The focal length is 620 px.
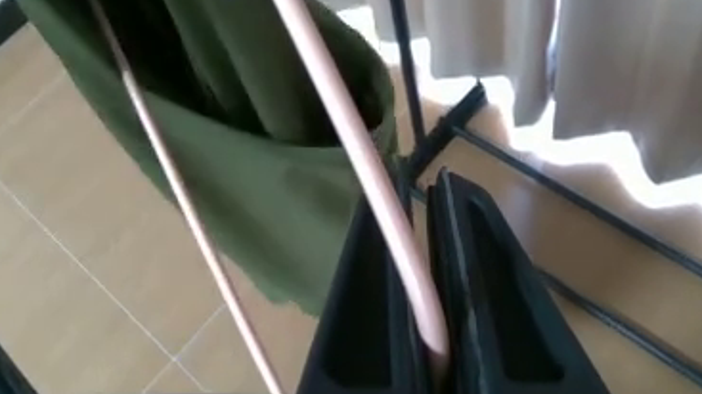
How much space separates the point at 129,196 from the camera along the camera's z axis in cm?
137.4

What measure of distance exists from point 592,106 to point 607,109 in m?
0.026

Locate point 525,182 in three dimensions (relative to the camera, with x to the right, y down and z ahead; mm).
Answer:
(310, -25, 1105)

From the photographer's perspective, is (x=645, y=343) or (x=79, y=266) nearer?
(x=645, y=343)

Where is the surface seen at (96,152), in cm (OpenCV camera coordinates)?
(-57.3, -10.1, 145.5)

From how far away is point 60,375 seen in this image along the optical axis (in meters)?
1.221

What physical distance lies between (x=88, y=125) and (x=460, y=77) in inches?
34.43

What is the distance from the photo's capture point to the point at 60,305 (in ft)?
4.253

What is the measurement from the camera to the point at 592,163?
42.68 inches

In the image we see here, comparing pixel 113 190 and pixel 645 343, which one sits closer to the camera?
pixel 645 343

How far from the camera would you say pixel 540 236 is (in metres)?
1.054

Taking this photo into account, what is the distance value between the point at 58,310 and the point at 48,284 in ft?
0.233

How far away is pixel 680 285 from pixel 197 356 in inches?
32.74

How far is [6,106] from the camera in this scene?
160.4cm

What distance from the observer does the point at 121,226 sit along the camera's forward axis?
1341 mm

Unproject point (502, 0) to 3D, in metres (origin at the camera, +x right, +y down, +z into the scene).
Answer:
(0.237, -0.304, 0.978)

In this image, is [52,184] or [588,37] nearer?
[588,37]

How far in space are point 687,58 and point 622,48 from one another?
0.094m

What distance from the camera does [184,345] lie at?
46.37 inches

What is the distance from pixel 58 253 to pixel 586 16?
3.692 ft

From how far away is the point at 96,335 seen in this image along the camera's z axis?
1240 mm
